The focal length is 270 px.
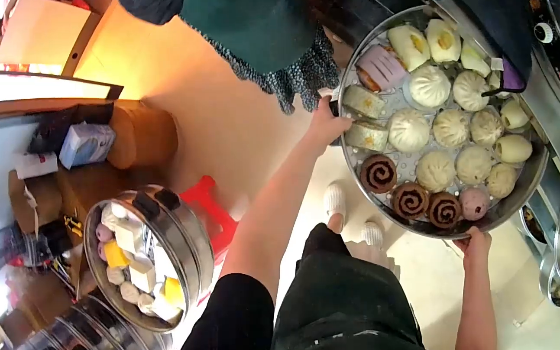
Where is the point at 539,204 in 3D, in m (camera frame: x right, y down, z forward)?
(0.897, 0.082, 0.592)

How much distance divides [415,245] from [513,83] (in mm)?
957

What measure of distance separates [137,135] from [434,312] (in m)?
1.78

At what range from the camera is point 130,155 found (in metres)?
1.07

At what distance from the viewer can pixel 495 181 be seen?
1.540 ft

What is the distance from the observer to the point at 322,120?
0.45 m

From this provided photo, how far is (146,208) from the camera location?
28.90 inches

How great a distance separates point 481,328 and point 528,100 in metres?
0.45

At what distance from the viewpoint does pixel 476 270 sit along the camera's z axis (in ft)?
1.27

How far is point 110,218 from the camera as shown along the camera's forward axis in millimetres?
816

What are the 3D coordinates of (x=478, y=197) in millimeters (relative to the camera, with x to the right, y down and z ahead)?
(442, 43, 476)

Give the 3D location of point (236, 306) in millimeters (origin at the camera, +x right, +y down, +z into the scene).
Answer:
(-55, 149, 277)

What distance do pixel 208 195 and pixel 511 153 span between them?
1.27 meters

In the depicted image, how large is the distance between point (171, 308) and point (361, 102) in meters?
0.79

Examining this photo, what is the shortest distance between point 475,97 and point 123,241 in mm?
1080

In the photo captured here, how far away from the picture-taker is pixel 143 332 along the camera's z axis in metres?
0.85

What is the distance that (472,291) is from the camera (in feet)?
1.22

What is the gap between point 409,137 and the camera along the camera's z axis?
1.633 feet
